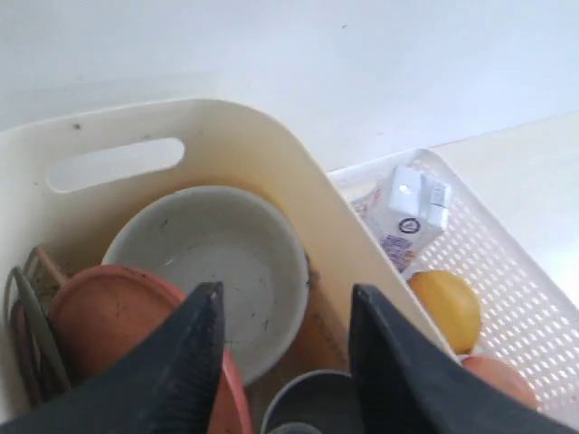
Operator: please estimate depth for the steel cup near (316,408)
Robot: Approximately 263 mm.
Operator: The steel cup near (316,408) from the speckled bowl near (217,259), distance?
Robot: Straight line: 111 mm.
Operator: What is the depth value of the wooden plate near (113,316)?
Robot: Estimated at 214 mm.
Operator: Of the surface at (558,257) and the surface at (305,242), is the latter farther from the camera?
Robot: no
